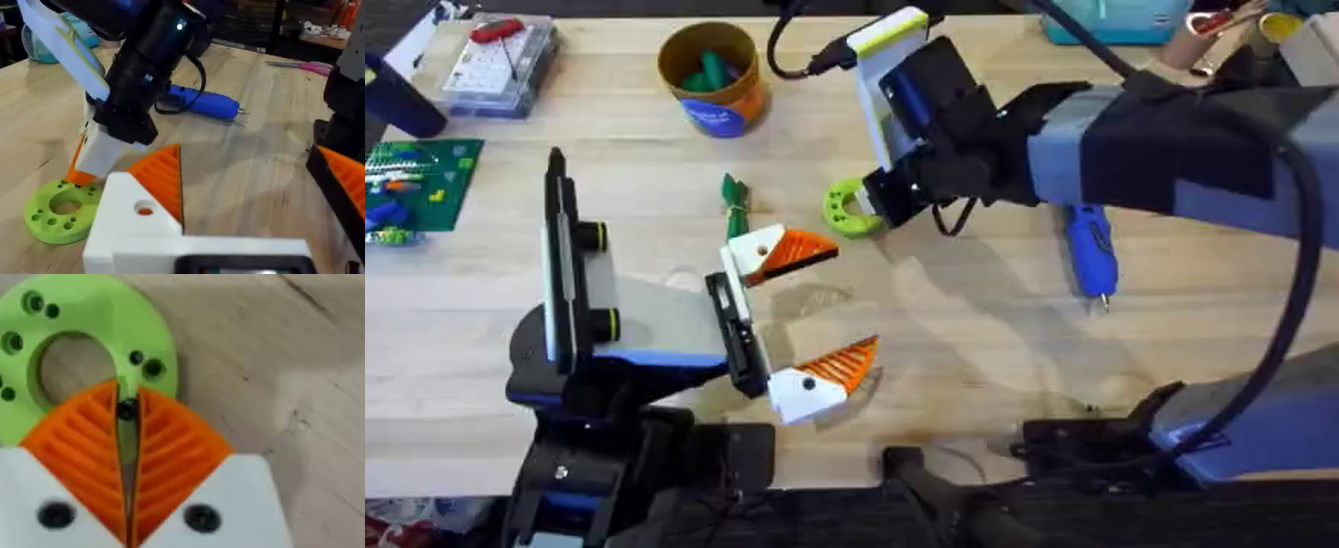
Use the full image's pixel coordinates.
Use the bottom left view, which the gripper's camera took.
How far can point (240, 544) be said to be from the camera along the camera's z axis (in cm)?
13.1

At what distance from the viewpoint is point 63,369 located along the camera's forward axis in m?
0.220

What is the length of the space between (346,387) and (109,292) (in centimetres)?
11.4

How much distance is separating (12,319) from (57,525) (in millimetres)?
95

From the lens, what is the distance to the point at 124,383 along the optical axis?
199 millimetres

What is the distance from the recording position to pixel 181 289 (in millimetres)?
220

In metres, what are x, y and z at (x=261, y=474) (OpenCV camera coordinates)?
(0.024, 0.020, 0.164)

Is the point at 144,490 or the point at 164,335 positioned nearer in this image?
the point at 144,490

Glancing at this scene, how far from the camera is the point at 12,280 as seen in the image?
214 mm

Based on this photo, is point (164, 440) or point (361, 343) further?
point (361, 343)

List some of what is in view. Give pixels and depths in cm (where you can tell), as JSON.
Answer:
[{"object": "ring", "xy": [69, 357]}, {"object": "small dark screw", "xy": [128, 407], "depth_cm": 19.7}]

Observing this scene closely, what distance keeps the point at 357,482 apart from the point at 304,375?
2.16 inches

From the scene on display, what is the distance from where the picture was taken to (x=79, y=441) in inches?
6.48

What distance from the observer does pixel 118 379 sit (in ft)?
0.650

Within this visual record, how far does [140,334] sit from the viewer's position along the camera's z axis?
19.7 cm

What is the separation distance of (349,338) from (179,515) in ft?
0.430

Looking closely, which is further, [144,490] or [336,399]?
[336,399]

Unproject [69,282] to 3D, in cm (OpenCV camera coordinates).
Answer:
(-4.5, -5.1, 19.2)
